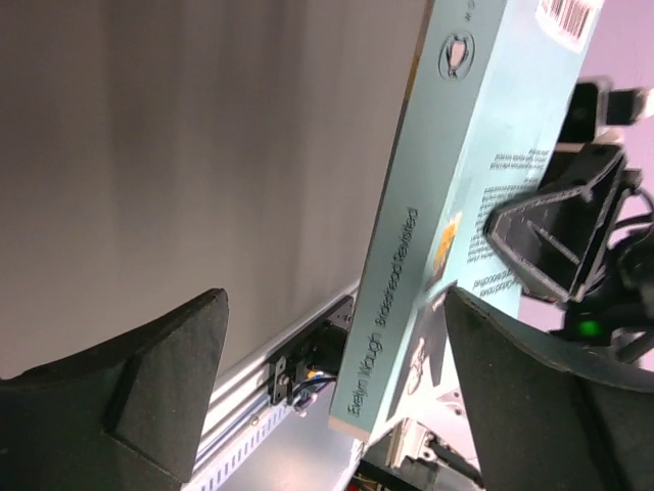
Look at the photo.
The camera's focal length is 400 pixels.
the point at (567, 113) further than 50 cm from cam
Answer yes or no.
No
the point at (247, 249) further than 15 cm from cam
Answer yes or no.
Yes
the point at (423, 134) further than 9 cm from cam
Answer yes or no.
Yes
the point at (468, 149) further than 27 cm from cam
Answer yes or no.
No
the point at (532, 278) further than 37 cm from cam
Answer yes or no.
No
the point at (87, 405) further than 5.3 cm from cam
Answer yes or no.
Yes
